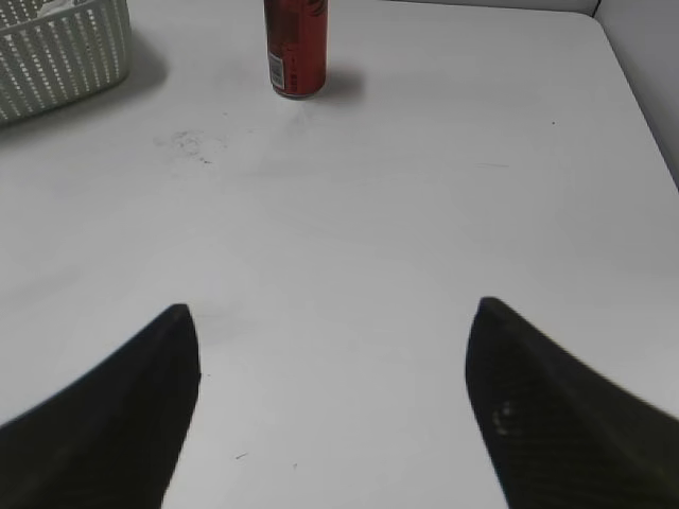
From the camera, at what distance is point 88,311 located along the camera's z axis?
14.03 inches

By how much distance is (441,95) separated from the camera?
1.675 ft

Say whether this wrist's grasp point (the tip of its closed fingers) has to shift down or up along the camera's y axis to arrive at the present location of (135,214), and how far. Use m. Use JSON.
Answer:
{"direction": "up", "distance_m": 0.041}

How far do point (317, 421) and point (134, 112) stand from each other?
0.335 meters

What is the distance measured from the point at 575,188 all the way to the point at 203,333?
31.8 cm

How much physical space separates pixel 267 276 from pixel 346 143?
15.4cm

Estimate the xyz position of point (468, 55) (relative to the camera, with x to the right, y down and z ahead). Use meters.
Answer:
(0.134, -0.190, 0.554)

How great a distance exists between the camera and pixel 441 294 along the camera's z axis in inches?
14.57

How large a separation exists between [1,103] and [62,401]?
0.458 m

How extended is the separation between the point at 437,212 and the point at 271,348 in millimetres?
171

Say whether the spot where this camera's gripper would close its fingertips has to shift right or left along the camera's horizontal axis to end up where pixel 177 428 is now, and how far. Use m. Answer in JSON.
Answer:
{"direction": "left", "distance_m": 0.032}

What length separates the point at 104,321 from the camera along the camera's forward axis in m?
0.351

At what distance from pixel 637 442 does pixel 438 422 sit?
0.863ft

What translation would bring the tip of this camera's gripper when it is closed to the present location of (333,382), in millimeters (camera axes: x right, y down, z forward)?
(-4, 67, 207)

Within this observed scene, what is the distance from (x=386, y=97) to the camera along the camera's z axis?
20.04 inches

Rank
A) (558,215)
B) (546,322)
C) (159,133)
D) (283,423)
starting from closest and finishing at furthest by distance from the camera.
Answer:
1. (283,423)
2. (546,322)
3. (558,215)
4. (159,133)

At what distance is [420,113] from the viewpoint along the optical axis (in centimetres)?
49.4

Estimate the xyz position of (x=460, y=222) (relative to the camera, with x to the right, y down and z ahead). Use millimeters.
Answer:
(94, -10, 411)

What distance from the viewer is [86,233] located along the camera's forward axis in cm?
39.7

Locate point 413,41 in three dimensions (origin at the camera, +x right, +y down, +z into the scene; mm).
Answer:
(78, -211, 569)

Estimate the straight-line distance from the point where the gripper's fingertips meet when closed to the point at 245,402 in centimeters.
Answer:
22.1

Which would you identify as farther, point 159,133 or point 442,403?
point 159,133

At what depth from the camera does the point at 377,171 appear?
446 millimetres

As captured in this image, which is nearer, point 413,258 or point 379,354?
point 379,354

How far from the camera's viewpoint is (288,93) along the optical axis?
1.647 feet

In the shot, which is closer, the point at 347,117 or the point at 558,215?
the point at 558,215

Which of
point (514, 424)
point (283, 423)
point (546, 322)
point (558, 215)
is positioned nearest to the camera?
point (514, 424)
